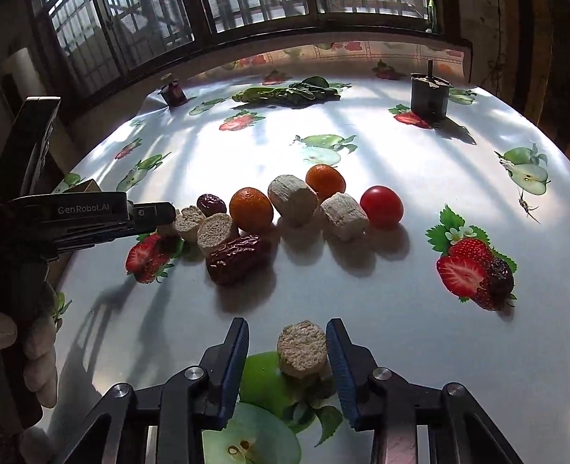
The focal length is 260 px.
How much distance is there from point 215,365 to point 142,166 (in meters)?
0.38

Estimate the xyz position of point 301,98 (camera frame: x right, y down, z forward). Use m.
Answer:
(0.026, -0.223, 0.383)

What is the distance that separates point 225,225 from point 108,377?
15.0 centimetres

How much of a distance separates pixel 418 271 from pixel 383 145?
0.551 feet

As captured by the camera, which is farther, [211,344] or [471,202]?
[471,202]

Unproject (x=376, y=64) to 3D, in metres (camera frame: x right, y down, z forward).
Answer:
(0.216, -0.410, 0.485)

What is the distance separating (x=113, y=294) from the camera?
186mm

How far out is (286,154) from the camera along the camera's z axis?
0.28 meters

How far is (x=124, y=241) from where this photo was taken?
0.23 metres

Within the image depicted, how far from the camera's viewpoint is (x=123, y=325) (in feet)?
0.53

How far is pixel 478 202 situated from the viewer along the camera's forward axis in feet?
0.60

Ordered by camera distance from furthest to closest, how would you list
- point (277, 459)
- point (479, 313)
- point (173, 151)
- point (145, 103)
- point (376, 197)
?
point (145, 103)
point (173, 151)
point (376, 197)
point (479, 313)
point (277, 459)

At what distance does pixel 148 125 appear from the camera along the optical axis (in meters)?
0.54

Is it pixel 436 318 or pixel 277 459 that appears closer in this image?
pixel 277 459

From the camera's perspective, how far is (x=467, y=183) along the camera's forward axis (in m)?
0.20

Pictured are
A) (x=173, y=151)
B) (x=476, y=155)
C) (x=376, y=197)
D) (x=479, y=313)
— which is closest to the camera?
(x=479, y=313)

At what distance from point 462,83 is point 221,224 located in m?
0.63

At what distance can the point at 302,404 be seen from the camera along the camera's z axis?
0.367 feet

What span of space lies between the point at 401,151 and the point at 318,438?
0.890ft

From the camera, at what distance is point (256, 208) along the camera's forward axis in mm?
183

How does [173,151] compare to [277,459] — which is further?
[173,151]

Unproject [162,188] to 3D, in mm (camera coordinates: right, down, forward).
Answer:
(-152, -57, 286)

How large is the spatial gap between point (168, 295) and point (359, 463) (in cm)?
17.1
